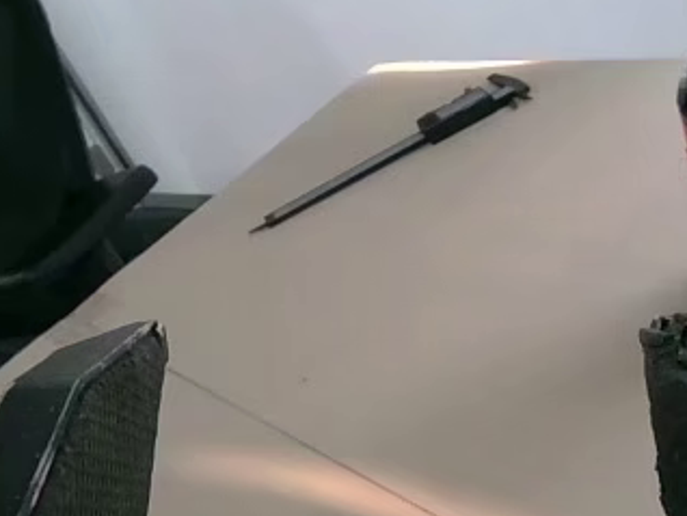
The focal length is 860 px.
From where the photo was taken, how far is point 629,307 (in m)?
0.416

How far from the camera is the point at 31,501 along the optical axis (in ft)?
0.204

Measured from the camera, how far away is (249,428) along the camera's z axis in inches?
18.40

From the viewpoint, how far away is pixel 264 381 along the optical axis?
0.496 metres

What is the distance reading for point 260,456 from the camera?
1.463 feet

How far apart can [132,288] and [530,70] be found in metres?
0.360

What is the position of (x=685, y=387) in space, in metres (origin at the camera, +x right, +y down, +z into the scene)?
(0.035, 0.013, 0.086)

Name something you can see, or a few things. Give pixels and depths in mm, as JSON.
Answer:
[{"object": "long black caliper", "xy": [396, 145], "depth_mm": 663}]

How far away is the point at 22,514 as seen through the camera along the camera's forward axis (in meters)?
0.061

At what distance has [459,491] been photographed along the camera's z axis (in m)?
0.371

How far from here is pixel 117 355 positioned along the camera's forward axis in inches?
3.36

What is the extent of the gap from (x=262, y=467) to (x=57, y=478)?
15.15 inches

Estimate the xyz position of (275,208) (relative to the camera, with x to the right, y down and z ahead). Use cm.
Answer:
(-5.4, -3.9, 68.2)
